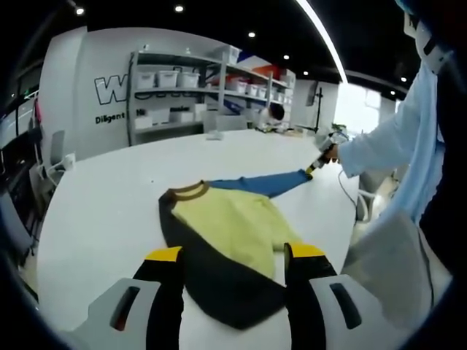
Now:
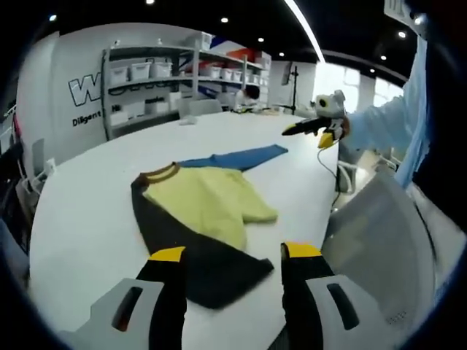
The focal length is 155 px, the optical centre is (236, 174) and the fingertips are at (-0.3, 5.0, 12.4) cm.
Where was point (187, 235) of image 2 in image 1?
[218, 259]
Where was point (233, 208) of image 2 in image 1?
[262, 235]
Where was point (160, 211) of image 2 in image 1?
[189, 231]
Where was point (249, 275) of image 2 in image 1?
[276, 301]
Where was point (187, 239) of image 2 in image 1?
[216, 263]
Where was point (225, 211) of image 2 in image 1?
[255, 238]
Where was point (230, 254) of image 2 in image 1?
[258, 281]
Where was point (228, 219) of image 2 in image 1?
[258, 246]
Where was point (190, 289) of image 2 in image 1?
[216, 309]
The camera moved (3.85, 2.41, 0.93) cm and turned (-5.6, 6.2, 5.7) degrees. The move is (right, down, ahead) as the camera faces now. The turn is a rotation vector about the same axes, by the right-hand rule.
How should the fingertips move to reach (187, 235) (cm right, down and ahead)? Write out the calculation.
Same point in image 1: (218, 259)
Lens distortion: too large to triangulate
Depth by eye ≈ 22.4 cm
Right of the camera ≈ -7.7 cm
Down from the camera ≈ 9.7 cm
Offset = (right, down, depth) - fingertips = (-7.7, 9.7, 22.4) - (-0.3, 5.0, 12.4) = (-7.4, 4.7, 10.0) cm
Is that point where the fingertips would close? no
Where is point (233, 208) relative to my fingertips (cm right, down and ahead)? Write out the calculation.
Same point in image 1: (262, 235)
Lens distortion: too large to triangulate
Depth by eye ≈ 28.4 cm
Right of the camera = (x - centre x) × depth / focal length = (233 - 236) × 28.4 / 155 = -0.5 cm
Down from the camera = (y - centre y) × depth / focal length = (208 - 174) × 28.4 / 155 = 6.2 cm
Offset = (right, down, depth) - fingertips = (-0.5, 6.2, 28.4) - (-0.3, 5.0, 12.4) = (-0.2, 1.2, 16.0) cm
Is that point where the fingertips would close? no
